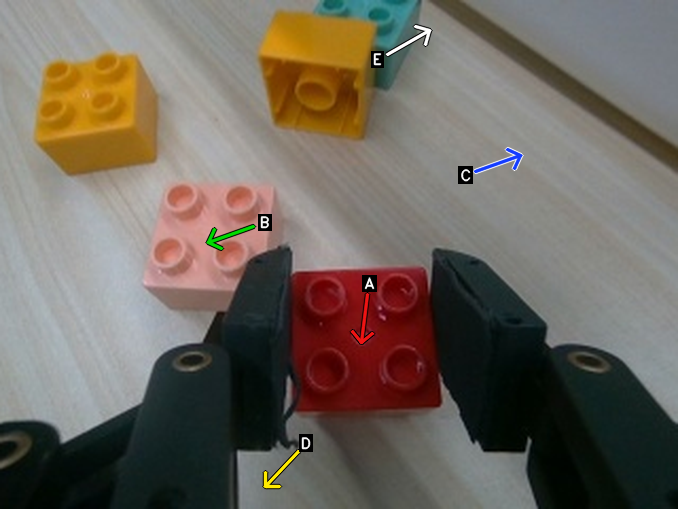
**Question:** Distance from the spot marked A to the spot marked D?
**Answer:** Estimated: 49 millimetres.

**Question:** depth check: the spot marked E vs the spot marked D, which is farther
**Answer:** I think the spot marked E.

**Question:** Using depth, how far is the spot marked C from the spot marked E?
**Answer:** Just about 63 millimetres.

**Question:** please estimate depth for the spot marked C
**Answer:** Its depth is about 151 millimetres.

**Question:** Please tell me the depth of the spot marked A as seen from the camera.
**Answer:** Estimated at 96 millimetres.

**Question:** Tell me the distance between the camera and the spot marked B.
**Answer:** Close to 119 millimetres.

